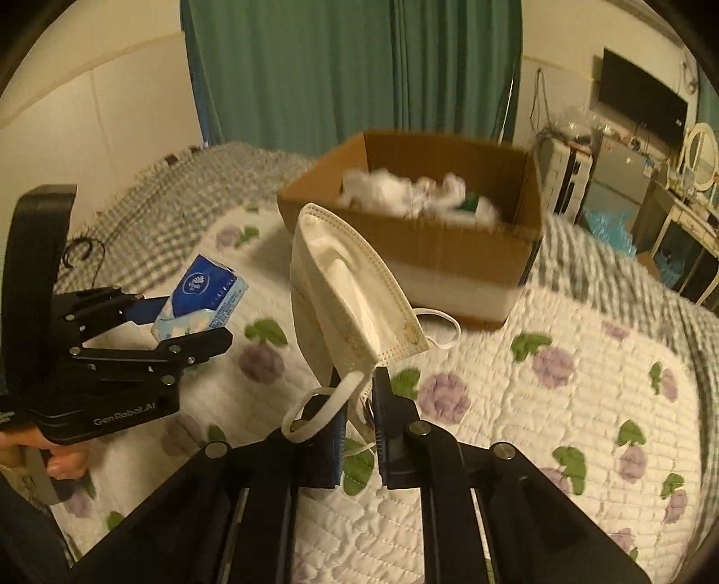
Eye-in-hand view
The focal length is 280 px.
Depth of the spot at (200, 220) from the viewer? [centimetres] about 40.5 centimetres
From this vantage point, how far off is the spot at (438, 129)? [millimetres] about 1752 millimetres
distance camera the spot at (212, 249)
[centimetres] about 35.1 centimetres
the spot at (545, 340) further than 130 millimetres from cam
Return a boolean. true
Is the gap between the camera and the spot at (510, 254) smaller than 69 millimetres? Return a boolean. false
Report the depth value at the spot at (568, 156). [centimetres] about 102.0 centimetres
